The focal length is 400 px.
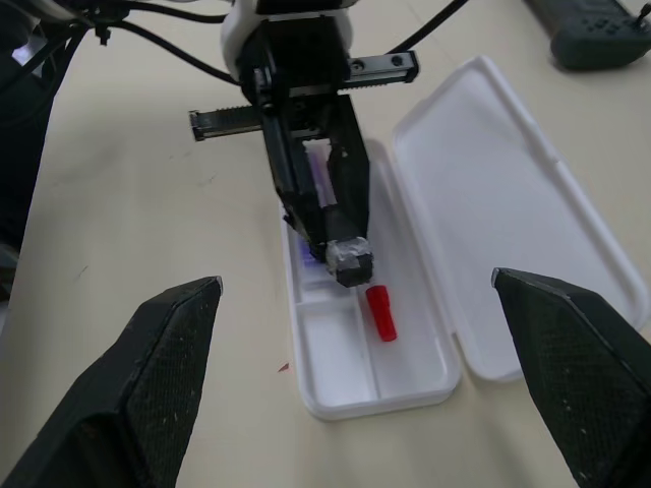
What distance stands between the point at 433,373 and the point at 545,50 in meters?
0.366

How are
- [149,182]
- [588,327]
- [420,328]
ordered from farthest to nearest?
1. [149,182]
2. [420,328]
3. [588,327]

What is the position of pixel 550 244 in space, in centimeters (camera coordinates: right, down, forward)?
(11.0, 0.0, 18.9)

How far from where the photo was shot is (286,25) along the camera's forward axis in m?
0.165

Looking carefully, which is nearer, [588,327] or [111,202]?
[588,327]

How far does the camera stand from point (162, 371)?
67 millimetres

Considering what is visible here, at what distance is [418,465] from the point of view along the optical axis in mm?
199

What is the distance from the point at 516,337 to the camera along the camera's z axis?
9.2cm

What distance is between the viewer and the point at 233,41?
17.7 centimetres

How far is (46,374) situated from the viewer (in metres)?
0.225

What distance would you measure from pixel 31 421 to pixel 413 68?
0.270 meters

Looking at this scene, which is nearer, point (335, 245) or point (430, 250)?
point (335, 245)

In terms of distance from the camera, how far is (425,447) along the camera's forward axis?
203 mm

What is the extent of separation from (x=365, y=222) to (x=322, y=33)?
83 millimetres

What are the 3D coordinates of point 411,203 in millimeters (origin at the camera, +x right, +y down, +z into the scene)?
(64, -28, 280)

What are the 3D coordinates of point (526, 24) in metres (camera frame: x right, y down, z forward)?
(0.222, -0.236, 0.427)

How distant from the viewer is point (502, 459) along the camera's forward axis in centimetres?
20.1

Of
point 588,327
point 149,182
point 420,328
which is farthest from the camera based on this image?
point 149,182

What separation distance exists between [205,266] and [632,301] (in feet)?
0.725

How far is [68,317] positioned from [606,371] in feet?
0.882

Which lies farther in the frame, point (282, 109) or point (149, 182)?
point (149, 182)

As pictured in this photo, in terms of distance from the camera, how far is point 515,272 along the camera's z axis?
0.326 feet

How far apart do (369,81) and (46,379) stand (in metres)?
0.237
